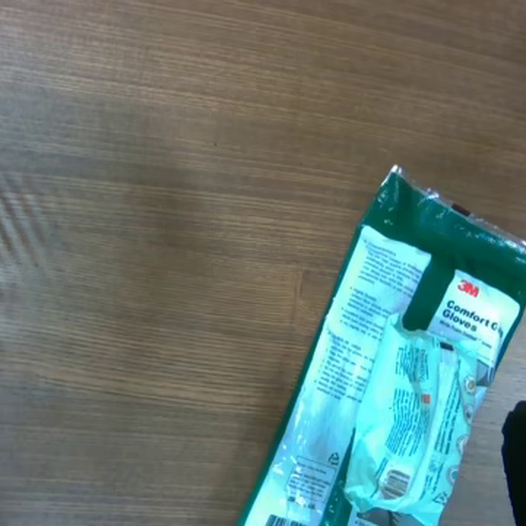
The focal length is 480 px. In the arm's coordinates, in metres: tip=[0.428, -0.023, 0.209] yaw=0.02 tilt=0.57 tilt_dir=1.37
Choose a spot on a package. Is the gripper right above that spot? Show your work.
Package: at (439, 271)
Where the gripper would land: (206, 348)
Offset right in the image ≈ 0.158 m
Offset up in the image ≈ 0.053 m
Image right, in the arm's axes = (cos(yaw), sin(yaw)) = (cos(0.02), sin(0.02)) = (1.000, 0.020)
Image up, in the arm's axes = (-sin(yaw), cos(yaw)) = (-0.020, 1.000)
Move = offset right × image right + offset up × image up = 0.158 × (1.000, 0.020) + 0.053 × (-0.020, 1.000) = (0.157, 0.056) m
Goal = tip + move = (0.428, -0.023) + (0.157, 0.056) = (0.585, 0.033) m
Distance to move = √(0.157² + 0.056²) = 0.167 m
Lined up (within 0.02 m)? 0.167 ≥ 0.02, so no
